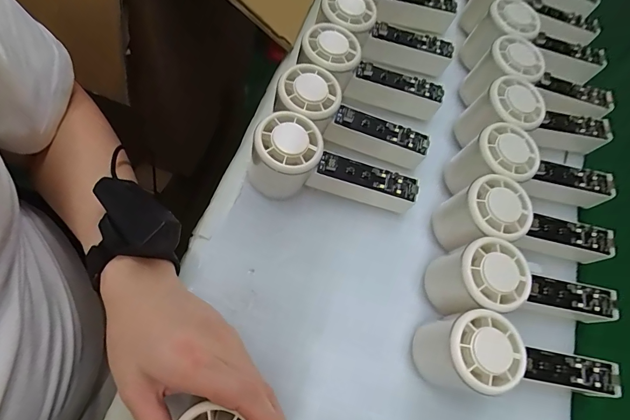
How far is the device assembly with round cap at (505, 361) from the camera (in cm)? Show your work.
Edge pixels: (412, 359), (618, 365)
Real size ≈ 15.4 cm
Apparent size = √((618 - 412)² + (365 - 359)²) = 206 px
Focal length ≈ 370 px
Distance from the camera = focal length · real size / apparent size = 370 · 15.4 / 206 = 27.7 cm
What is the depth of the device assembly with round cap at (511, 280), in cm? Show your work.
Edge pixels: (423, 281), (615, 291)
Real size ≈ 16.1 cm
Apparent size = √((615 - 423)² + (291 - 281)²) = 192 px
Distance from the camera = focal length · real size / apparent size = 370 · 16.1 / 192 = 31.0 cm
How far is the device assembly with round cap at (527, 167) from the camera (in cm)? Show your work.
Edge pixels: (444, 168), (615, 187)
Real size ≈ 16.2 cm
Apparent size = √((615 - 444)² + (187 - 168)²) = 172 px
Distance from the camera = focal length · real size / apparent size = 370 · 16.2 / 172 = 34.8 cm
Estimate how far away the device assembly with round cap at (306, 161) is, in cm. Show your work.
Edge pixels: (250, 158), (417, 183)
Real size ≈ 15.1 cm
Apparent size = √((417 - 250)² + (183 - 158)²) = 169 px
Distance from the camera = focal length · real size / apparent size = 370 · 15.1 / 169 = 33.1 cm
